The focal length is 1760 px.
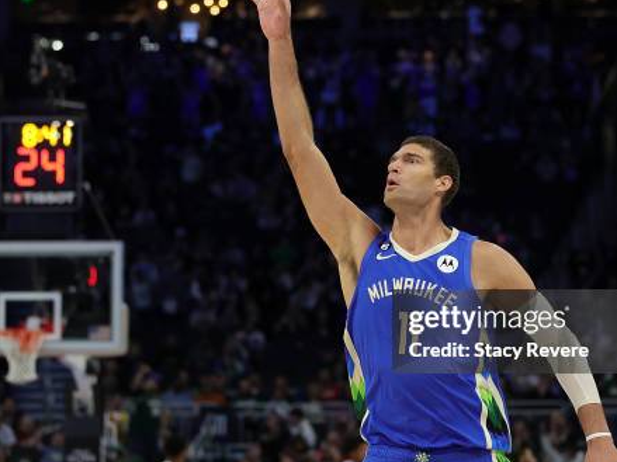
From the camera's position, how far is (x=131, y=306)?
26929 millimetres

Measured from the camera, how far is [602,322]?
31.7 ft

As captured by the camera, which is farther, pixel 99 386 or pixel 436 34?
pixel 436 34

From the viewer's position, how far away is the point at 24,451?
64.5ft

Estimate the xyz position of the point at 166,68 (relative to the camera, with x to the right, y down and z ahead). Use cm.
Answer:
(-255, -293, 3155)

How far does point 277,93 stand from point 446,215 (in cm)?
2181

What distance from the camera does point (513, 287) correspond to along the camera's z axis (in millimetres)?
6497

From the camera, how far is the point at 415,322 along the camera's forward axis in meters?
6.42

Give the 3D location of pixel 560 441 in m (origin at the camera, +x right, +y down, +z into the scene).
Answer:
(2.84, 2.38, 19.81)

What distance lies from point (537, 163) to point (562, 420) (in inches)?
398

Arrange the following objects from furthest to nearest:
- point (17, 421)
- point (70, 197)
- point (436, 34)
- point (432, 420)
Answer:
point (436, 34)
point (17, 421)
point (70, 197)
point (432, 420)

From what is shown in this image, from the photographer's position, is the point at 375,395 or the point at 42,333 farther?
the point at 42,333

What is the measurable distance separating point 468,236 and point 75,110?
34.2ft

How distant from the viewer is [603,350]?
11639mm

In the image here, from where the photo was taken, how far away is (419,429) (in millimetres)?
6372

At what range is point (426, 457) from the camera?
638 centimetres

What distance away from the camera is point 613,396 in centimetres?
2151

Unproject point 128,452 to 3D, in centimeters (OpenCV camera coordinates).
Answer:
(-197, 243, 1922)

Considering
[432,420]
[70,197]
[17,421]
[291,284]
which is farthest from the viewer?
[291,284]

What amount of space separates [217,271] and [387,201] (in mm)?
21203

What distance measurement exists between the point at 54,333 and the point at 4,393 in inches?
289

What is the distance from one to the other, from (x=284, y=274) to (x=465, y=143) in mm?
4362

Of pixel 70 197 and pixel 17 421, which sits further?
pixel 17 421
